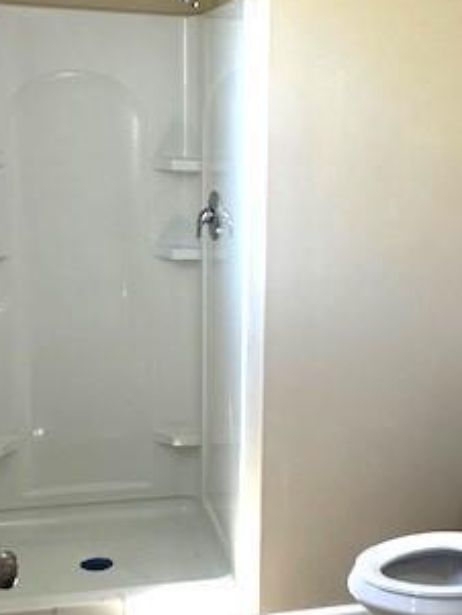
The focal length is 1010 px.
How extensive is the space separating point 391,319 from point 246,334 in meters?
0.42

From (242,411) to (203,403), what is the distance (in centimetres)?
87

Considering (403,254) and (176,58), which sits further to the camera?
(176,58)

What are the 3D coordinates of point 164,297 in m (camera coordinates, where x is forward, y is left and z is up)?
(3.86, 0.25, 0.04)

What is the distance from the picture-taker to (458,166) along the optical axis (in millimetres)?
2847

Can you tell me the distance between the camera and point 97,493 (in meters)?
3.93

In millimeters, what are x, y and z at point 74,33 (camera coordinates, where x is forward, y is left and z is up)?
(3592, 531, 939)

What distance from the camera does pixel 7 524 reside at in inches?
148

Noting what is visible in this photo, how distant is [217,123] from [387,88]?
77cm

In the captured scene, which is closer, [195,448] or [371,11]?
[371,11]

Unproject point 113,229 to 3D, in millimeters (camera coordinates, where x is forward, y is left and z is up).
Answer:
(3795, 428, 284)

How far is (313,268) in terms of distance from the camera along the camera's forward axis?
9.26ft

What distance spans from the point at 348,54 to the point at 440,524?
1429 mm

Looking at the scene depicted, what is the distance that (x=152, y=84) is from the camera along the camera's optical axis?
12.1ft

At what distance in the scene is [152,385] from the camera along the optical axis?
3.91m

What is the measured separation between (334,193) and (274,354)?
0.48 metres

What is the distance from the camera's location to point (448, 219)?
2.87 m

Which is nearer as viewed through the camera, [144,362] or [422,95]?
[422,95]

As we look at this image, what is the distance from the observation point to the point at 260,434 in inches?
114

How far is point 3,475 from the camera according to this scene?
3843mm

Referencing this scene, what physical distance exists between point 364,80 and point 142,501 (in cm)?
195
